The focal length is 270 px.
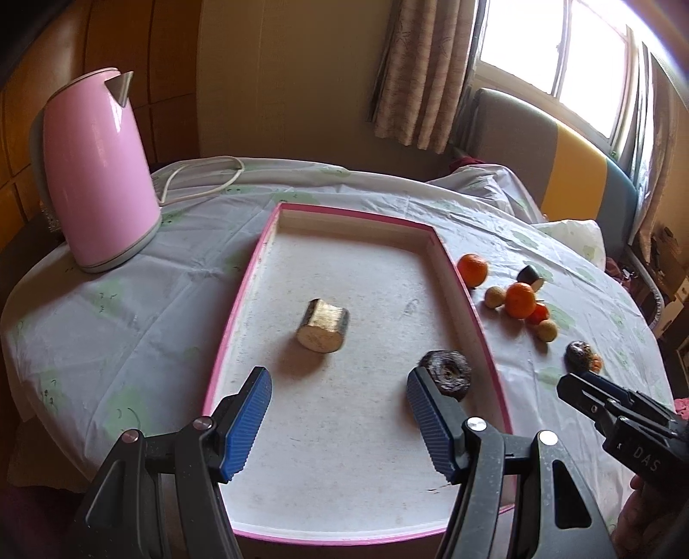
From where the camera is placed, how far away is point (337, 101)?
100.3 centimetres

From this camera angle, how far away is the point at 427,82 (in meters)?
0.718

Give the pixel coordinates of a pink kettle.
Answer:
(97, 180)

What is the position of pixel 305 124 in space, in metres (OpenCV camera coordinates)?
(-0.167, -0.891, 1.117)

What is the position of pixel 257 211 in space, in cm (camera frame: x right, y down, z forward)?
(-10.7, -11.7, 32.3)

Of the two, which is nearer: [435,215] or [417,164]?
[435,215]

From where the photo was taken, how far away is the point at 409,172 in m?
1.153

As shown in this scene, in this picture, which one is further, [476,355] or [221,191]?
[221,191]

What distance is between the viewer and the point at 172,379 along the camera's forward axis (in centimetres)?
16.0

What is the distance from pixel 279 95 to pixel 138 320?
1360mm

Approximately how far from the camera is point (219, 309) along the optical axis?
209 millimetres

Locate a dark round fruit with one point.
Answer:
[446, 372]

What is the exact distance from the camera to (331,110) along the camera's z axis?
1039 mm

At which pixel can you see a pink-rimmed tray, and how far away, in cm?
(241, 300), 18.3 cm

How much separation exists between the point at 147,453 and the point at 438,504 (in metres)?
0.162

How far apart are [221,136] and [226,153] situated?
0.379ft

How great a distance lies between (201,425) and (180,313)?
16.4 cm

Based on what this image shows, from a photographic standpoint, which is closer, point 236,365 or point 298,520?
point 298,520

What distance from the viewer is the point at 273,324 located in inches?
8.00

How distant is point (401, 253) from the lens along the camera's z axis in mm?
298
